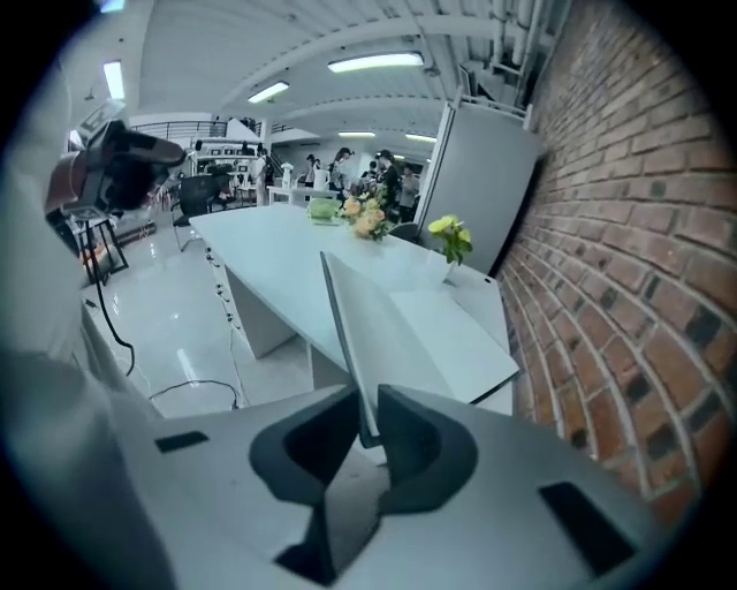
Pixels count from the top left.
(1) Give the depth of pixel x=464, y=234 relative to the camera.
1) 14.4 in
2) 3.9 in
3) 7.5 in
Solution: 1) 14.4 in
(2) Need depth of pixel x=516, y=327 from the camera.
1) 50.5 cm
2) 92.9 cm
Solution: 1) 50.5 cm
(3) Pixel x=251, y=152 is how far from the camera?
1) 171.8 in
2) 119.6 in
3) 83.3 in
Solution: 2) 119.6 in
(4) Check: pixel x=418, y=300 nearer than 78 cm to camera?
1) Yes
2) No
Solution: 1) Yes
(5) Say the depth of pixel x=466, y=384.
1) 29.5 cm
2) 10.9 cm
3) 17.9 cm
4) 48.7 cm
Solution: 3) 17.9 cm
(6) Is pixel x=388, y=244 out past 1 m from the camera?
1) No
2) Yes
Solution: 1) No
